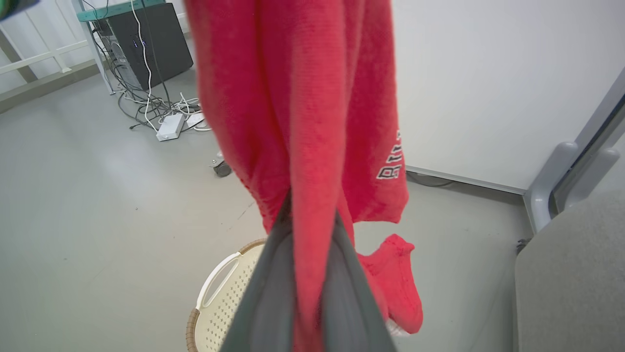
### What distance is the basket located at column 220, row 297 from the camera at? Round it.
0.44 m

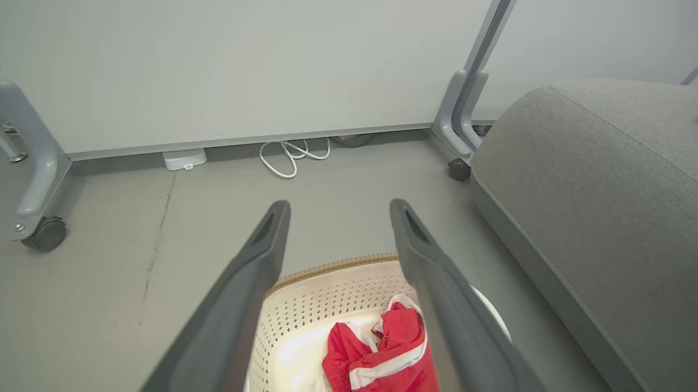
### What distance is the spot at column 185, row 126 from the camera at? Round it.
0.58 m

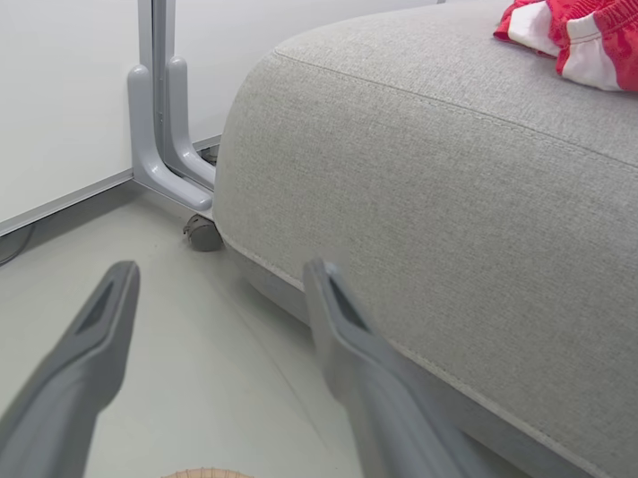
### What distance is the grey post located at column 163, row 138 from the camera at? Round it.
0.72 m

